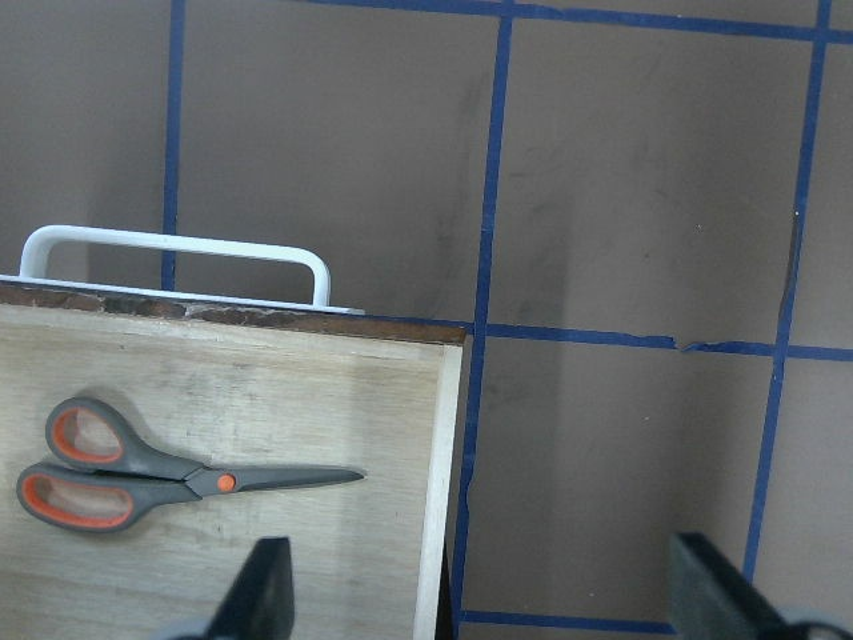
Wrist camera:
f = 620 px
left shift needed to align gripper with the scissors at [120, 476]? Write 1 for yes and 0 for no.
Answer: 1
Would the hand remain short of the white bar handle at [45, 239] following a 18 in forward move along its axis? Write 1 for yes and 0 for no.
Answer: 0
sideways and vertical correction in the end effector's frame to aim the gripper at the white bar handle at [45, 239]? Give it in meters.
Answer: Left: 0.223 m / up: 0.086 m.
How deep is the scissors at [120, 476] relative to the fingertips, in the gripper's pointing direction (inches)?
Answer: About 8.1 in.
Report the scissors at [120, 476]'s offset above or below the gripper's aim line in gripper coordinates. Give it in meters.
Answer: Down: 0.054 m.
